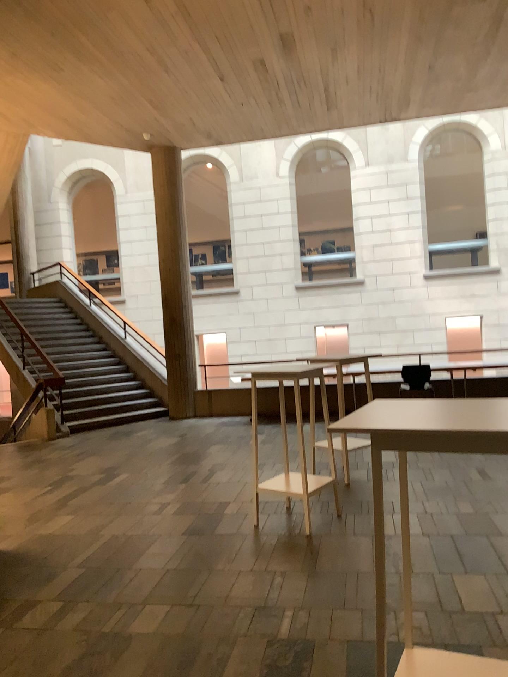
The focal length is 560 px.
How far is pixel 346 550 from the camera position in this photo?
3.62 m

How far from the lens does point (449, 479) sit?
4961mm

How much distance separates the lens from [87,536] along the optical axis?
4.18 metres

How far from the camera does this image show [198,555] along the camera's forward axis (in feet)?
12.2

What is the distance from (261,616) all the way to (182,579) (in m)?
0.68

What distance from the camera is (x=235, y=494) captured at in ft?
16.3

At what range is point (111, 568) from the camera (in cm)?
359

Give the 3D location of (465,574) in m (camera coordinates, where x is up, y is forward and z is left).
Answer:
(-1.34, 3.19, -1.19)

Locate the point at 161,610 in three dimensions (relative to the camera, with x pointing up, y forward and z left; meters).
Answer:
(-1.46, 3.00, 0.50)

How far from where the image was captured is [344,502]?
15.1 feet

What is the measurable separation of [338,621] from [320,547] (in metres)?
0.90

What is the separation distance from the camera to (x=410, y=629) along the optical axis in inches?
103

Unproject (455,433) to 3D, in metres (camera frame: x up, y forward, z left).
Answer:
(-0.26, 1.51, -0.53)

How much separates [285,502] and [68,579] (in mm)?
1811

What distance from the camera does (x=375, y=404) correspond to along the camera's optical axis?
192 cm
